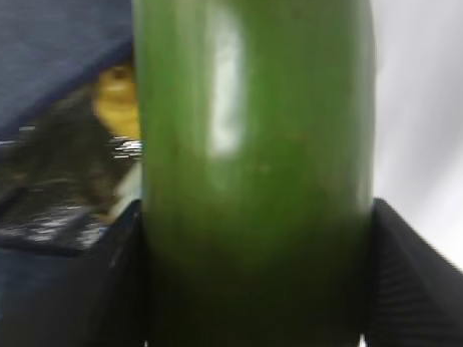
Q: To get the tool pointing straight at the cucumber, which way do I go and by how much? Answer in a sentence.
A: For a straight-on approach to the cucumber, shift the end effector 0.0 centimeters left and 5.2 centimeters up.
Q: What's the camera depth reading for the cucumber? Answer in a sentence.
A: The camera sees the cucumber at a depth of 8.1 centimeters.
